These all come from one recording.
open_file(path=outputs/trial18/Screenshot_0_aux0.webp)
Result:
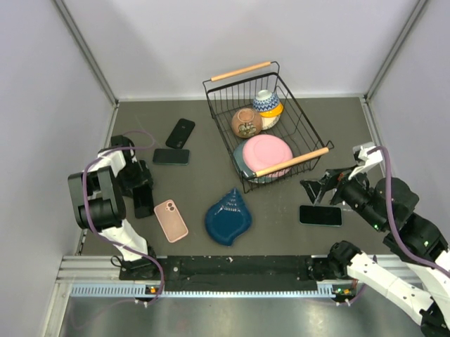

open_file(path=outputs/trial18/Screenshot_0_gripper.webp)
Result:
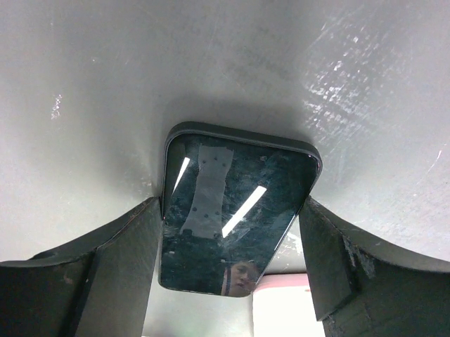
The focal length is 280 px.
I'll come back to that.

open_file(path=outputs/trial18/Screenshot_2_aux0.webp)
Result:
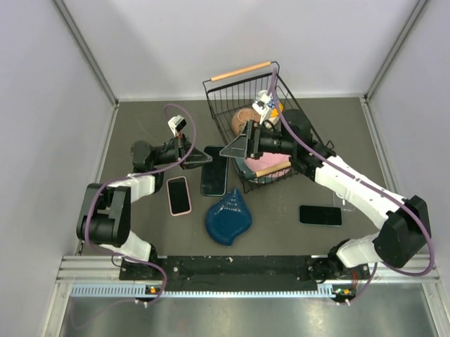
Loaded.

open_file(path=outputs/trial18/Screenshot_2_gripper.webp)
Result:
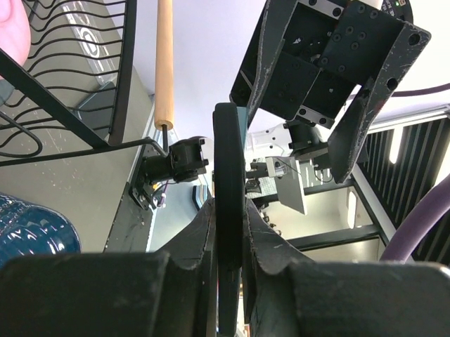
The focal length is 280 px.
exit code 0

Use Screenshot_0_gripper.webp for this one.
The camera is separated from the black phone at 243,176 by one hundred twenty-nine millimetres.
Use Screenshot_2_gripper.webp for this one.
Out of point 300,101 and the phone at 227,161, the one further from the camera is point 300,101.
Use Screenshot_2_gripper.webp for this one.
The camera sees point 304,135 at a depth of five hundred eighty-four millimetres.
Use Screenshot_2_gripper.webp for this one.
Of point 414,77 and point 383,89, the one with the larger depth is point 414,77.
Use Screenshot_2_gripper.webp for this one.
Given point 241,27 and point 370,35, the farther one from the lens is point 241,27.
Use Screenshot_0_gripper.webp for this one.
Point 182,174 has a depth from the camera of one hundred twenty-nine millimetres.
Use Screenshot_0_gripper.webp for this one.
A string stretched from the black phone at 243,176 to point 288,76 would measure forty-eight millimetres.
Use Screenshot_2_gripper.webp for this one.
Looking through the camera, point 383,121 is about nine hundred thirty-six millimetres away.
